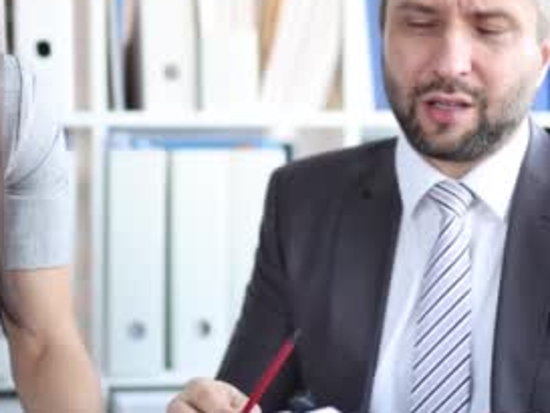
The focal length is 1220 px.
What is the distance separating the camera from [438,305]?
155 cm

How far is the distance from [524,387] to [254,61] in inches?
35.9

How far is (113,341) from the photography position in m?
2.16

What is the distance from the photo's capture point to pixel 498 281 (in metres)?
1.57

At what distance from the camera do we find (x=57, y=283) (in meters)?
1.55

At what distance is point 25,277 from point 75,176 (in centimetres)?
73

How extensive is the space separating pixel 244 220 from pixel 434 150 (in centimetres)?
62

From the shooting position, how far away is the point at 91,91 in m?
2.17

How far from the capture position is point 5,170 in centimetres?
147

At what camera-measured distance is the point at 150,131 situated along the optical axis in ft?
7.75

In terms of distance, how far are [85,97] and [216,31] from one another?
273 millimetres

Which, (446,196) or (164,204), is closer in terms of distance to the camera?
(446,196)

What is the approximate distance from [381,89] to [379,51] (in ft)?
0.28

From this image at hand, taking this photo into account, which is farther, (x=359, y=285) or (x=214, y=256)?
(x=214, y=256)

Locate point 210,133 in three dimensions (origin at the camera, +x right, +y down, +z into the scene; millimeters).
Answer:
(-127, -143, 2402)

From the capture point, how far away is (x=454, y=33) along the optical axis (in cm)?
162

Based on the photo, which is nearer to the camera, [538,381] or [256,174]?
[538,381]

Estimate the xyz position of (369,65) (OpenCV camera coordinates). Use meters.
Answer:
(0.17, -0.26, 2.24)

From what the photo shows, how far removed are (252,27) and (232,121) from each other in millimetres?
175

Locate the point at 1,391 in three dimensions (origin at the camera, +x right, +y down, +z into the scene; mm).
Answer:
(-495, 335, 2214)

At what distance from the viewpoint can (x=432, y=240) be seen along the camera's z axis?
162 centimetres
